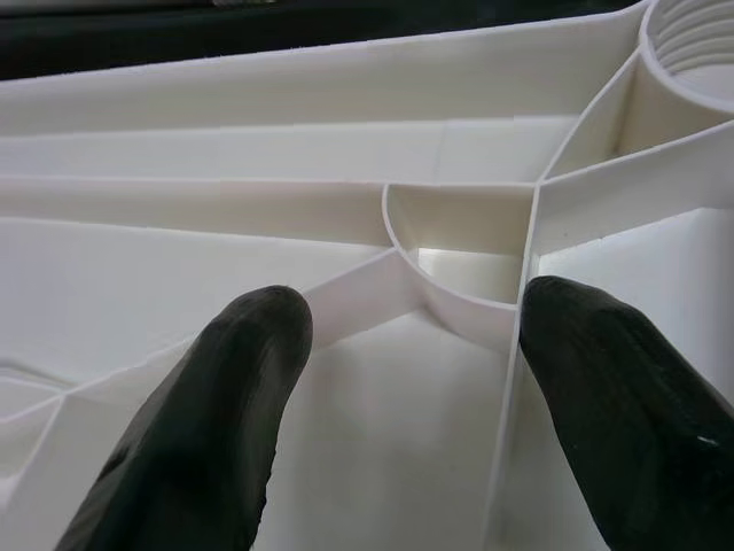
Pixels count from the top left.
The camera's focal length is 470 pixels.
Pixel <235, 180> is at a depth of 15.9 cm.
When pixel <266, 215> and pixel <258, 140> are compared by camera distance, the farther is pixel <258, 140>.
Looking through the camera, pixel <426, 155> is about 15.9 cm away.
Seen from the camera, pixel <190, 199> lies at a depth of 16.8 cm.
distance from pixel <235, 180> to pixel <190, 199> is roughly 2.2 cm
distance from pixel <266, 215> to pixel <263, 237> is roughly 0.9 cm
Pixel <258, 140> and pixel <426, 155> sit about 7.8 cm from each other.
